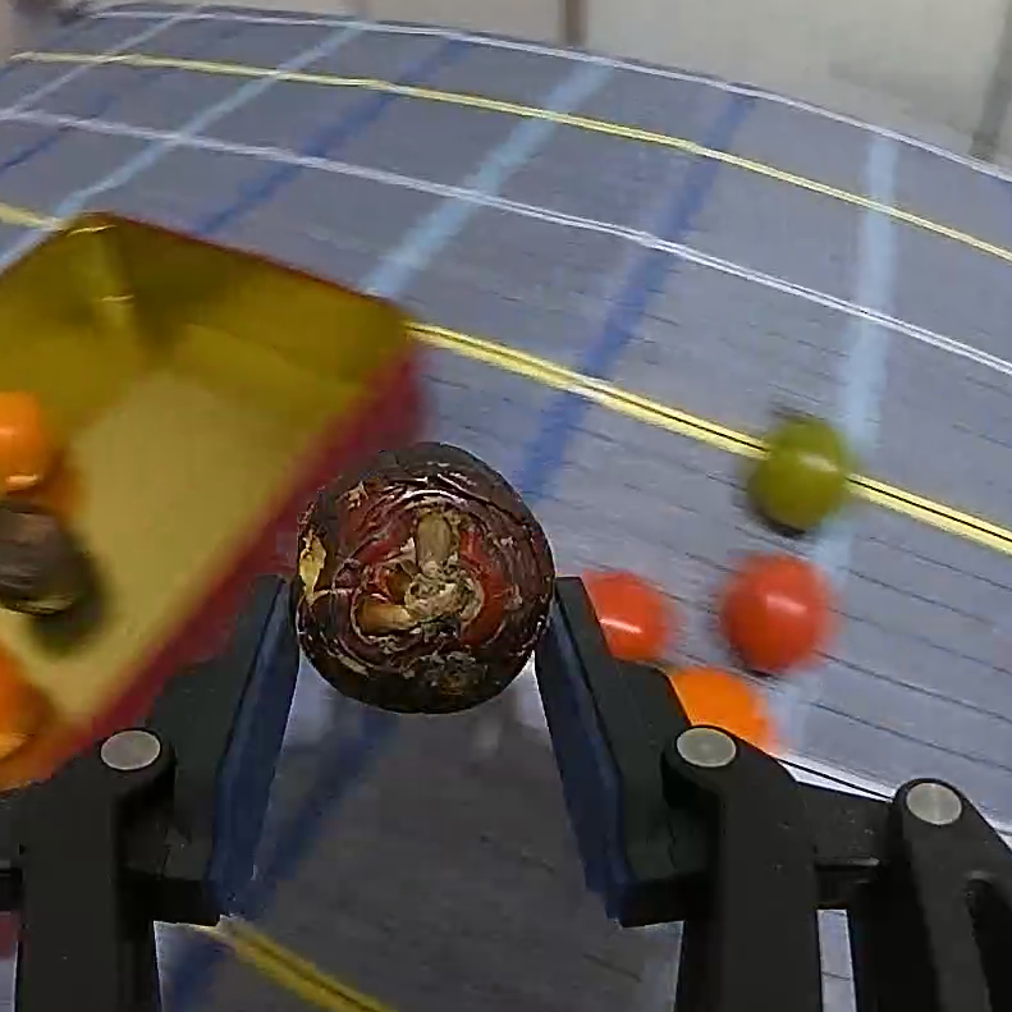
If the photo were rotated 180 degrees, which side would the gold tin at pixel (165, 311) end up on, left or right?
=> Right.
Which side of the green tomato at pixel (801, 474), right or left from the camera's view, is farther from the dark red wrinkled fruit at pixel (424, 580) for a hand to reach in?
=> Right.
If I want to set a napkin beside the dark red wrinkled fruit at pixel (424, 580) on the side away from the green tomato at pixel (801, 474), which side of the dark red wrinkled fruit at pixel (424, 580) is that in the image, left or right?
=> Left.
Is a right pan the correct fix for the gold tin at pixel (165, 311) being off-centre?
=> No.
